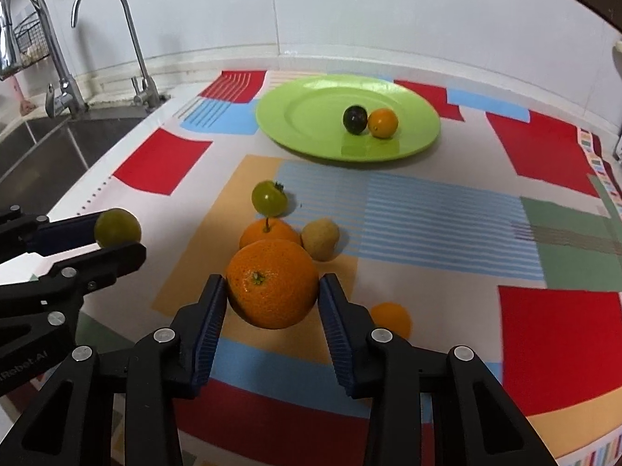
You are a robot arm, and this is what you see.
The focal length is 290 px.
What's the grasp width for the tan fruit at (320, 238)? Around 25 mm
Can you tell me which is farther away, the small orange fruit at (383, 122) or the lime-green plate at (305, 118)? The lime-green plate
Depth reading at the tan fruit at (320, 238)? Around 180 mm
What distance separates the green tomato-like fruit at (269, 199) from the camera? Around 214 mm
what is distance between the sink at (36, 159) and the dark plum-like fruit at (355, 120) Around 658 mm
